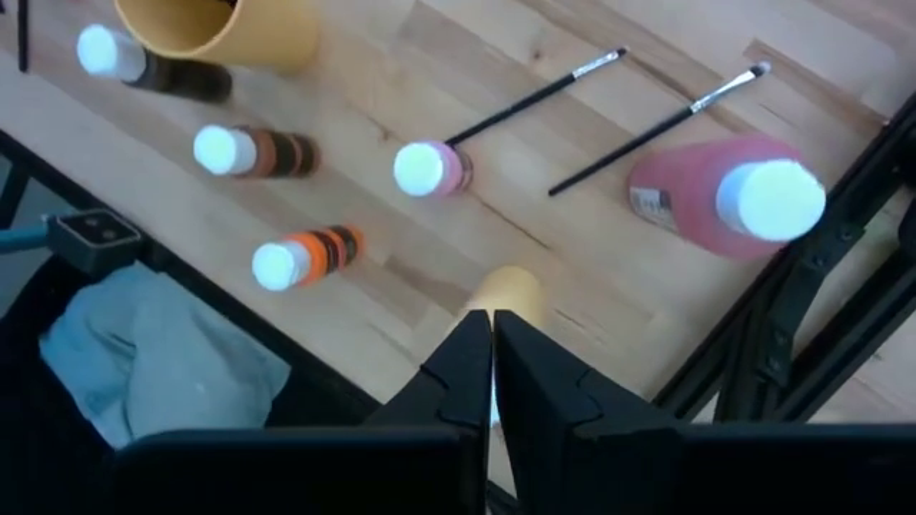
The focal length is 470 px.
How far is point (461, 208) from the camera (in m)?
0.339
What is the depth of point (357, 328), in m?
0.370
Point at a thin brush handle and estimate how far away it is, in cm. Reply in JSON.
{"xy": [684, 113], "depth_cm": 30.0}
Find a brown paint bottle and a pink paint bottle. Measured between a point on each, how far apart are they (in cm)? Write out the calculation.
Brown paint bottle: at (116, 57), depth ≈ 26.5 cm
Pink paint bottle: at (434, 170), depth ≈ 23.9 cm
Offset in the image plane ≈ 19.7 cm
Depth offset = 26.5 − 23.9 = 2.6 cm
Straight-line distance = √(offset in the image plane² + depth offset²) = √(19.7² + 2.6²) = 19.9 cm
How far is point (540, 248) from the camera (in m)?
0.334
